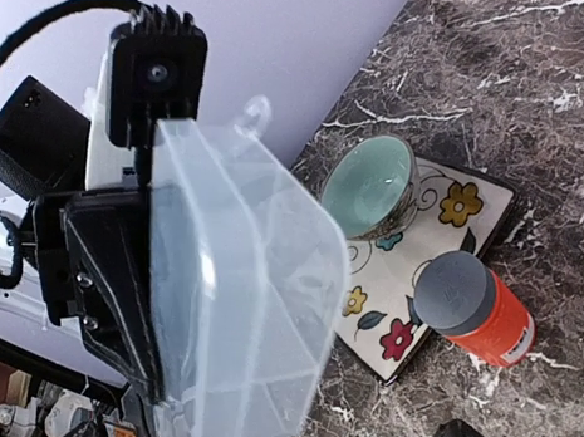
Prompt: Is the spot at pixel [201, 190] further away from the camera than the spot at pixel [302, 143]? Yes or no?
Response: no

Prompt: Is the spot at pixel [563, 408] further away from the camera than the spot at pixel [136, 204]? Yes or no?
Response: yes

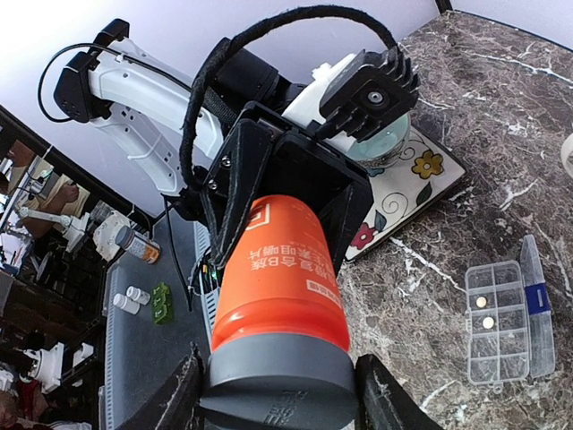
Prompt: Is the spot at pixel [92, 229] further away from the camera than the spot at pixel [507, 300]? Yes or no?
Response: yes

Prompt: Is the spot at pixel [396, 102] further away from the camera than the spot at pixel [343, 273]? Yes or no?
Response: no

